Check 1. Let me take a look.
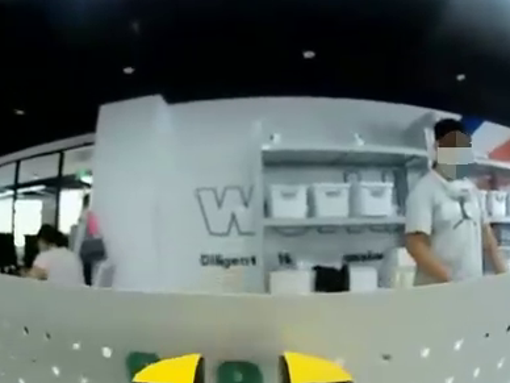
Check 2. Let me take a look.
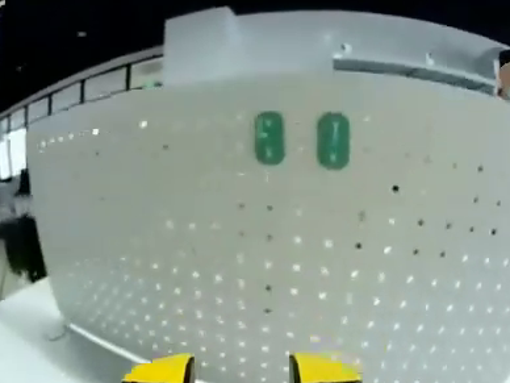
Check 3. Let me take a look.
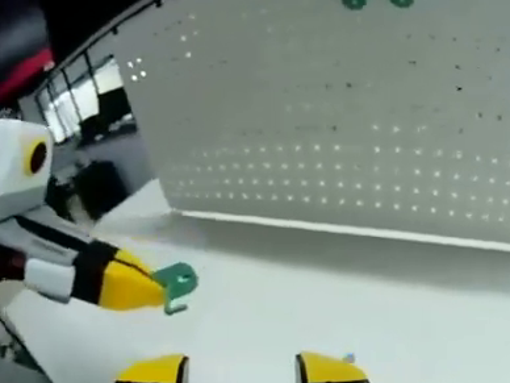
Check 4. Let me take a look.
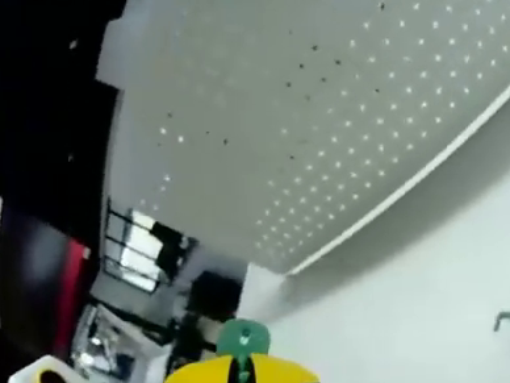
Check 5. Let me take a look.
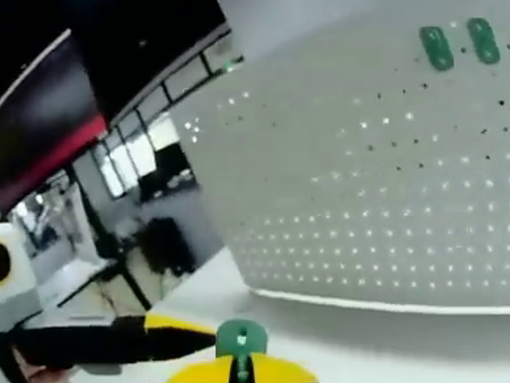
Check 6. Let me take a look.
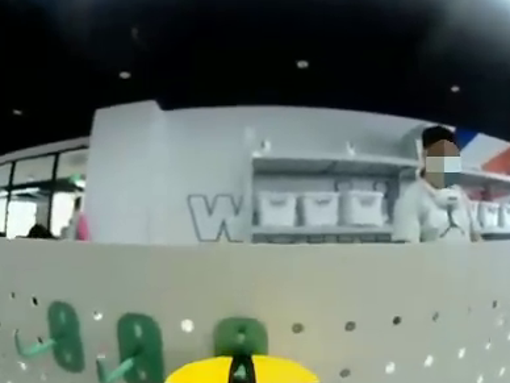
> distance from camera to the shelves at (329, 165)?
2315 millimeters or so.
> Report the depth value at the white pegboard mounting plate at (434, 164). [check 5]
It's 242 millimeters away.
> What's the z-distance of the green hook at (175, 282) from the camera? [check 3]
176 millimeters.
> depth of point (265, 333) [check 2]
Around 257 millimeters.
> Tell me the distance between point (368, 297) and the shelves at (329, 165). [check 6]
About 2289 millimeters, straight-line.
